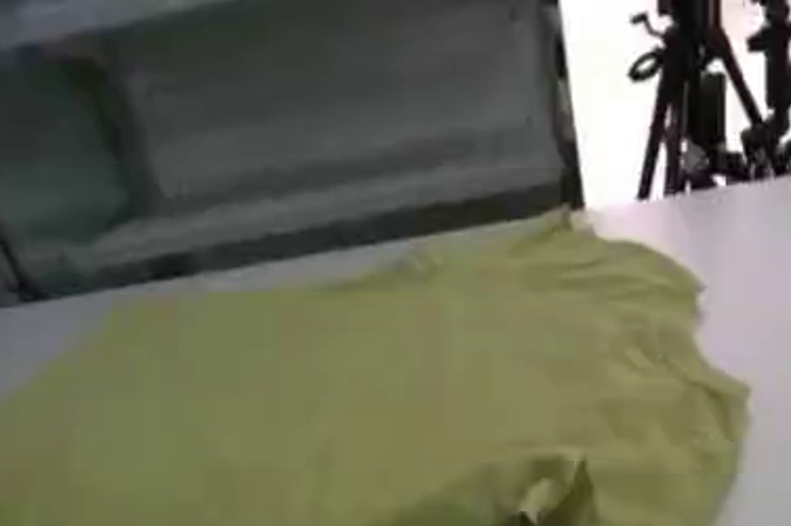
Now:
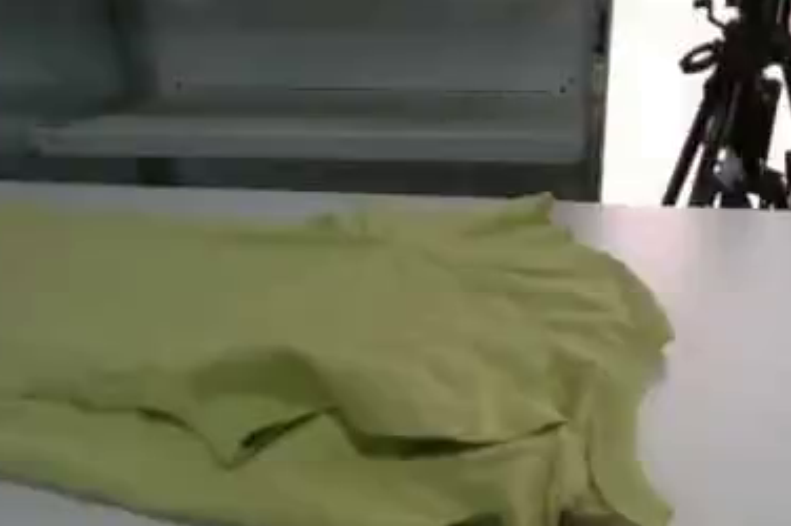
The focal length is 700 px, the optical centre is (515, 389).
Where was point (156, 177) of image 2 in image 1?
[172, 272]
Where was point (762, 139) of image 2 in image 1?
[716, 126]
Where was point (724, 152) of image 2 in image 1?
[685, 144]
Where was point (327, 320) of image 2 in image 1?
[435, 332]
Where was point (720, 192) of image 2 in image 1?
[688, 179]
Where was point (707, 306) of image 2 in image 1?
[722, 262]
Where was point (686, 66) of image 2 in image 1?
[635, 75]
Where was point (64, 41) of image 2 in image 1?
[76, 166]
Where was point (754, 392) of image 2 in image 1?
[777, 311]
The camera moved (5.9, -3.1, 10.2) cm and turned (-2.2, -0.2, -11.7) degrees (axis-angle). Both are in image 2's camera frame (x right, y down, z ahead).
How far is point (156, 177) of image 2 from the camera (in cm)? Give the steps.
Same point in image 1: (172, 272)
Lens distortion: small
Corrected for the turn = (172, 272) rotated by (2.2, 0.2, 11.7) degrees = (206, 177)
Parallax in x = 206 − 156 = 50 px
Pixels from centre = 206 − 515 = -309 px
Depth = (focal length × move right − pixels from centre × move ahead) / parallax = (700 × 5.9 − (-309) × 10.2) / 50 = (4130 − (-3151.8)) / 50 = 7281.8 / 50 = 145.6 cm
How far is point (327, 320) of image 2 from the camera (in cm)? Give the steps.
Same point in image 1: (435, 332)
Lens distortion: small
Corrected for the turn = (435, 332) rotated by (2.2, 0.2, 11.7) degrees = (453, 290)
Parallax in x = 453 − 327 = 126 px
Pixels from centre = 453 − 515 = -62 px
Depth = (focal length × move right − pixels from centre × move ahead) / parallax = (700 × 5.9 − (-62) × 10.2) / 126 = (4130 − (-632.4)) / 126 = 4762.4 / 126 = 37.8 cm
